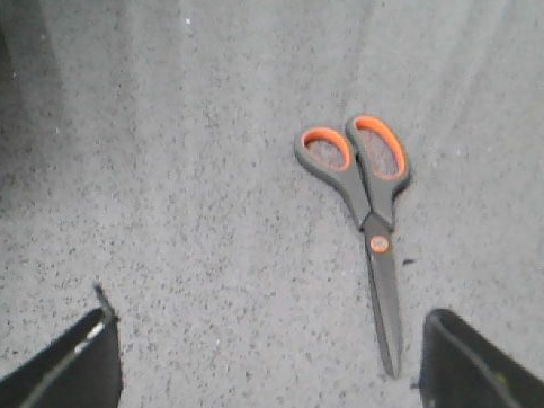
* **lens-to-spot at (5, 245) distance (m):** 0.32
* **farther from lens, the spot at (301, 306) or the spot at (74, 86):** spot at (74, 86)
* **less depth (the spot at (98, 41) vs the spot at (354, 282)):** spot at (354, 282)
